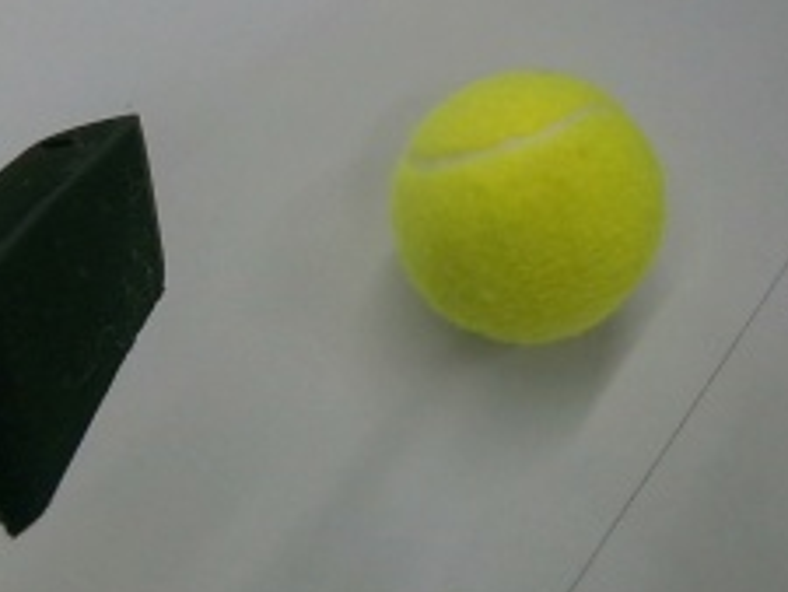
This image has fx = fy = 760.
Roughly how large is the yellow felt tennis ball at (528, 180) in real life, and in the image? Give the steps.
Physical size ≈ 6.3 cm
Opposite edges: (528, 71), (528, 341)
Size in the image = 341 − 71 = 270 px
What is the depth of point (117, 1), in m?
0.258
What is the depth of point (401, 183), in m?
0.182
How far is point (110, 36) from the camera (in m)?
0.250
